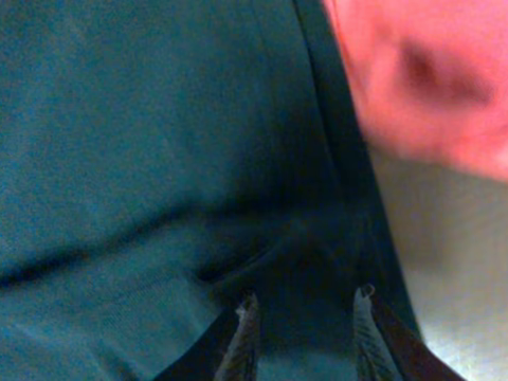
To put the red garment at pixel (499, 83) where the fabric at pixel (174, 189) is, should it go right or left in the photo?
A: left B: right
A
The red garment at pixel (499, 83) remains still. In the picture, must the fabric at pixel (174, 189) travel down or up to get to it?
A: down B: up
B
